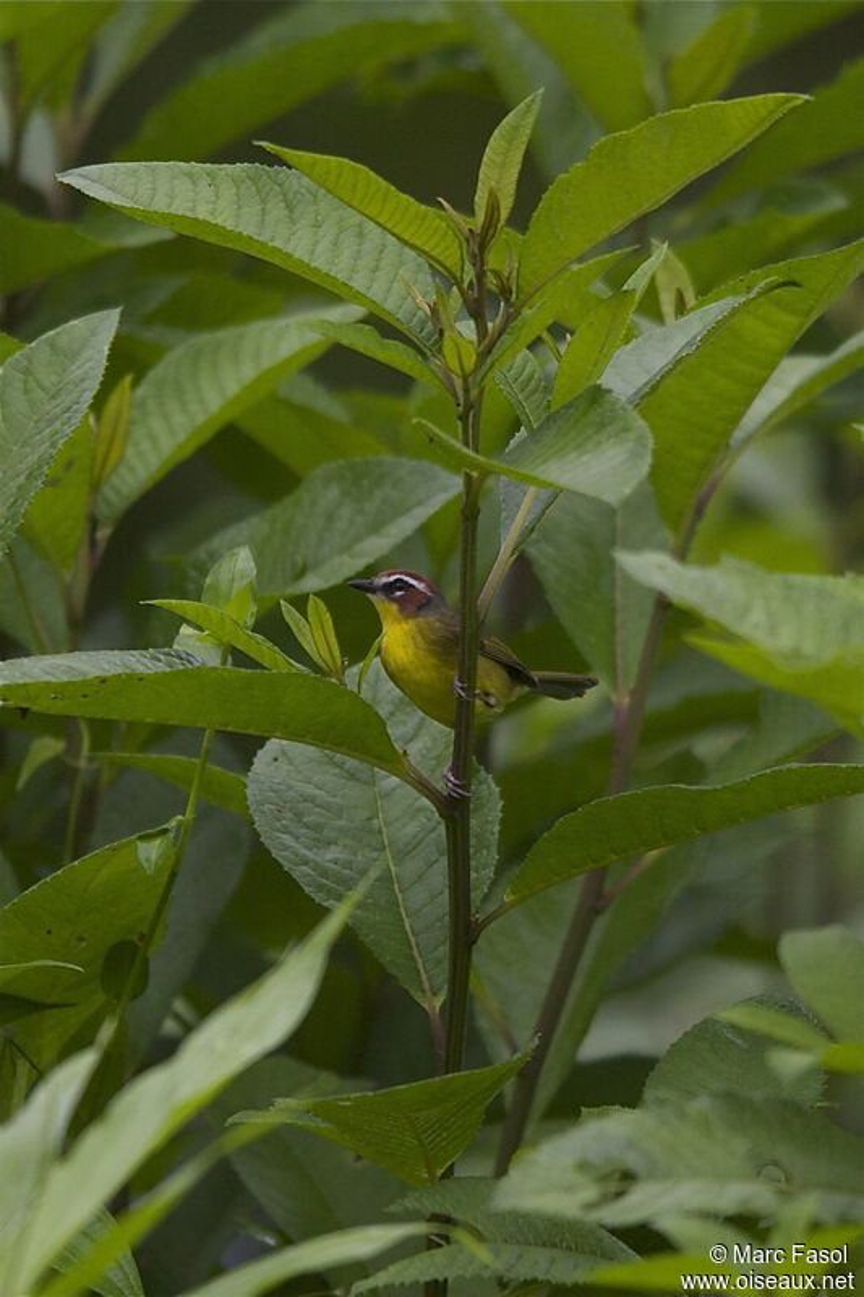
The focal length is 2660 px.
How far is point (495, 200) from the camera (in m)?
1.00
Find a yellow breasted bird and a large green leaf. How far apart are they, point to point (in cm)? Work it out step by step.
Yellow breasted bird: pixel (440, 652), depth: about 143.3 cm
Large green leaf: pixel (273, 227), depth: about 102.9 cm
Offset across the image: about 17.8 cm
Depth offset = 143.3 - 102.9 = 40.4 cm
Distance = sqrt(offset across the image^2 + depth offset^2) = sqrt(17.8^2 + 40.4^2) = 44.1 cm
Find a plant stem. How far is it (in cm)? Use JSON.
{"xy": [464, 775], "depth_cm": 102.8}
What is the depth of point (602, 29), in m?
1.54
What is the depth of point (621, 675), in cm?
132.2
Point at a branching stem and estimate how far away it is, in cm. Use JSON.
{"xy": [584, 908], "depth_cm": 126.3}
